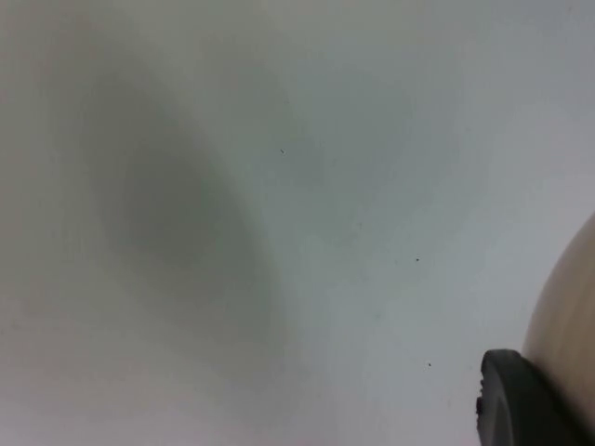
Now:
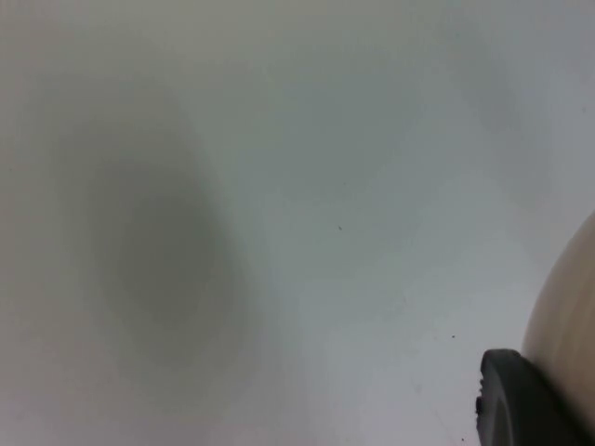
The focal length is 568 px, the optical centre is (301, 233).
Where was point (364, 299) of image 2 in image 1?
[311, 224]
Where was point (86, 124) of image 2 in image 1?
out of view
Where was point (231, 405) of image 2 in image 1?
[160, 342]
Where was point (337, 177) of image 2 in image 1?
[273, 92]
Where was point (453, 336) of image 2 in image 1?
[414, 257]
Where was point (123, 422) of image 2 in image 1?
[34, 366]
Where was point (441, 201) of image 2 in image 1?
[397, 113]
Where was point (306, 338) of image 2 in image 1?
[244, 268]
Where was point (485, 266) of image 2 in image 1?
[450, 181]
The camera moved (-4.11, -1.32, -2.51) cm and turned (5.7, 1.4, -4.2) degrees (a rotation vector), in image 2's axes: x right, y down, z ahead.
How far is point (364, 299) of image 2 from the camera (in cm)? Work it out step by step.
Same point in image 1: (311, 224)
Lens distortion: small
Without the rotation = (311, 224) rotated by (-5.7, -1.4, 4.2) degrees = (296, 281)
Disparity in x = 296 - 364 = -68 px
Pixels from centre = 296 - 301 = -5 px
Depth = (focal length * move right - pixels from centre * move ahead) / disparity = (568 * (-4.11) - (-5) * (-2.51)) / (-68) = (-2334.48 - 12.55) / (-68) = -2347.03 / (-68) = 34.5 cm
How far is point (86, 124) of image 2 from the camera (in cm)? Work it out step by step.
Same point in image 1: out of view, so can't triangulate
Depth by eye ~ 27.0 cm
